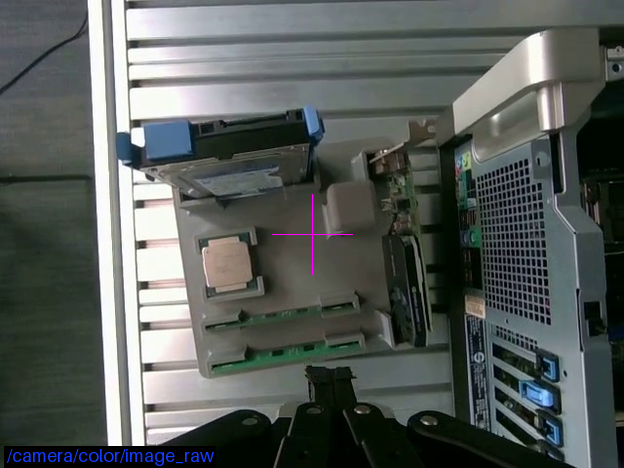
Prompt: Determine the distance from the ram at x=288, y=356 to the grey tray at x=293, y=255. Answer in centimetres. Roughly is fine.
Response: 9

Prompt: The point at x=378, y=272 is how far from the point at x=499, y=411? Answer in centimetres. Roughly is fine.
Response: 17

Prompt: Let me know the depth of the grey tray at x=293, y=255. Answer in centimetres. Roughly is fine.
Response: 37

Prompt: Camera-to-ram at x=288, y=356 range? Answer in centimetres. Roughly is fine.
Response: 35

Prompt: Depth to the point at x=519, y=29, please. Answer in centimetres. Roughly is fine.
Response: 39

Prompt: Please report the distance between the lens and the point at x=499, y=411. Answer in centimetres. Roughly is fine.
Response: 35

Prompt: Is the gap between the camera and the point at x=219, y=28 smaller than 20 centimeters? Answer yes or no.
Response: No.

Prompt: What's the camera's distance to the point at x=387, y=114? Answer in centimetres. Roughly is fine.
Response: 39

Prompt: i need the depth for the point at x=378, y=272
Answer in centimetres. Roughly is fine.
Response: 37

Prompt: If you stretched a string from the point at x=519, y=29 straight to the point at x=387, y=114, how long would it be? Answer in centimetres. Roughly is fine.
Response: 17

